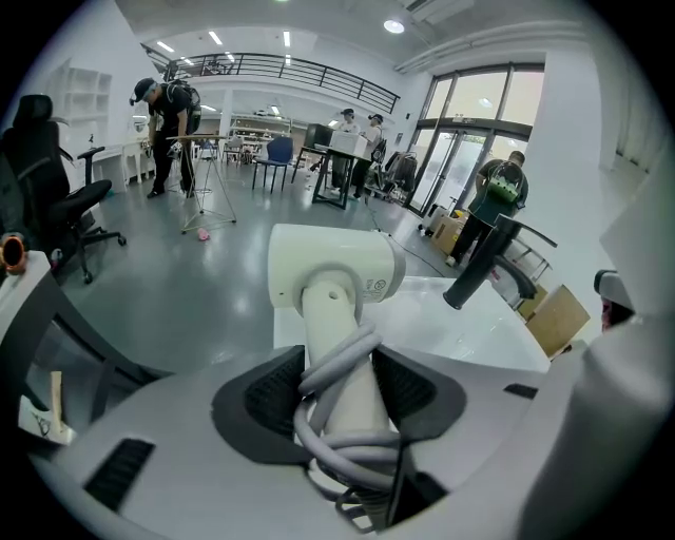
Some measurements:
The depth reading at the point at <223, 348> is 0.47 metres.
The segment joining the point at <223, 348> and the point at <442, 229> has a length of 2.75 metres.
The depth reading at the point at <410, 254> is 1.62 metres.
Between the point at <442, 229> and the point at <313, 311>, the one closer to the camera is the point at <313, 311>.
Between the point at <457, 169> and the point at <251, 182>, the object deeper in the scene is the point at <457, 169>.
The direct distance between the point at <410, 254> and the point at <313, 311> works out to 1.73 metres.
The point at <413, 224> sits 2.82 metres from the camera.
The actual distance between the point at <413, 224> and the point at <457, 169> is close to 1.74 metres.
